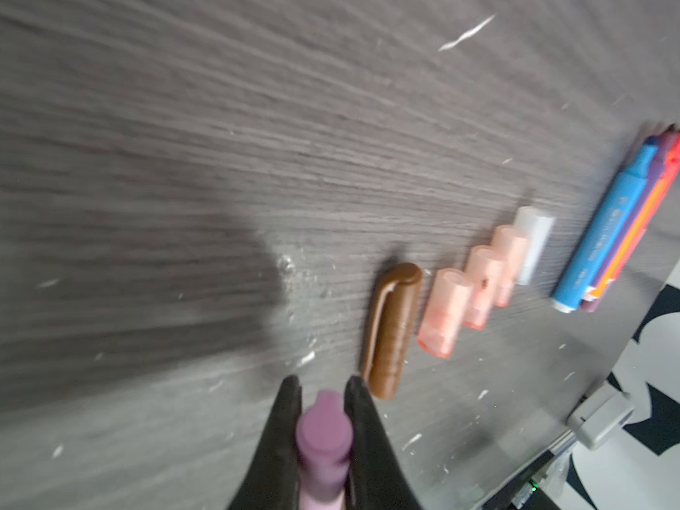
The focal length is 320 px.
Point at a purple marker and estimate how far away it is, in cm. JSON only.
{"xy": [323, 427], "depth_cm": 7.2}
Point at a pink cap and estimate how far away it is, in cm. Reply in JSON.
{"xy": [444, 312], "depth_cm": 14.2}
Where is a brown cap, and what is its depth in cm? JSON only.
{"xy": [393, 307], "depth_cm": 12.1}
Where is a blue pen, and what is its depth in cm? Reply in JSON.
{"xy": [630, 183], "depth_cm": 21.1}
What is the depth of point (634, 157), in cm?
22.6
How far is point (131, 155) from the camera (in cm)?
6.6
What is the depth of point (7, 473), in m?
0.077
